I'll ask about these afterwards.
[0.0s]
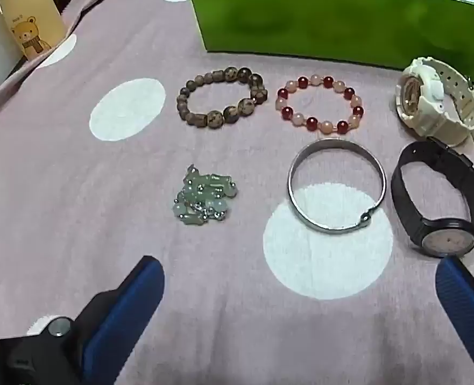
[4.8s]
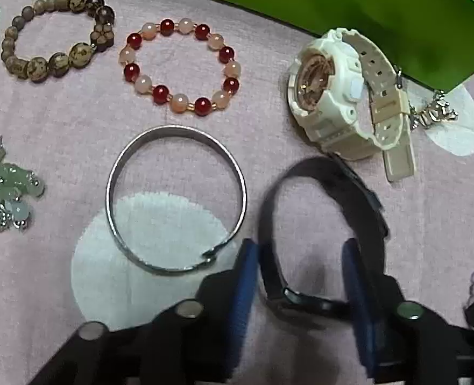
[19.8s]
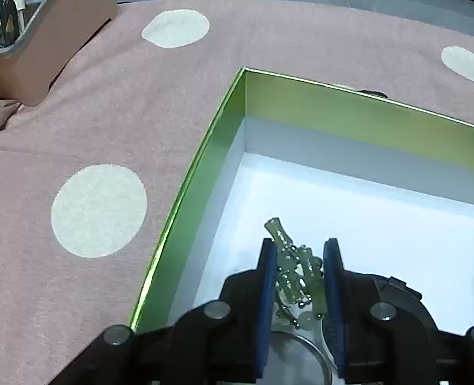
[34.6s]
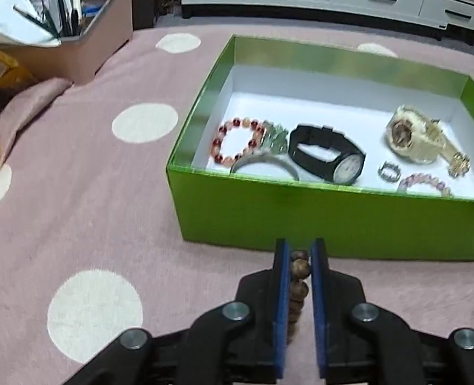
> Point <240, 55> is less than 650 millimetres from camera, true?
yes
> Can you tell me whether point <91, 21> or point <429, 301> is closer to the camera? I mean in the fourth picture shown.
point <429, 301>
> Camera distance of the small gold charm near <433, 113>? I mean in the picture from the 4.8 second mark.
around 164 millimetres
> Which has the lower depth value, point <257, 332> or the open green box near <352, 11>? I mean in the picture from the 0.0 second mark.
point <257, 332>
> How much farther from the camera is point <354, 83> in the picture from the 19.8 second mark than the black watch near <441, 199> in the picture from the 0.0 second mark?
90 millimetres
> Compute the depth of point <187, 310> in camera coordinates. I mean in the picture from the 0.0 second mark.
around 173 millimetres
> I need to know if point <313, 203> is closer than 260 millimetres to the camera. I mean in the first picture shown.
yes
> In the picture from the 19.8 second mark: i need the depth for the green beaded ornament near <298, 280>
around 127 millimetres
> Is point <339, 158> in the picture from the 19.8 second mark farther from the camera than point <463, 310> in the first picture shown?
yes
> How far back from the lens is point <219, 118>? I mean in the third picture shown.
around 145 millimetres
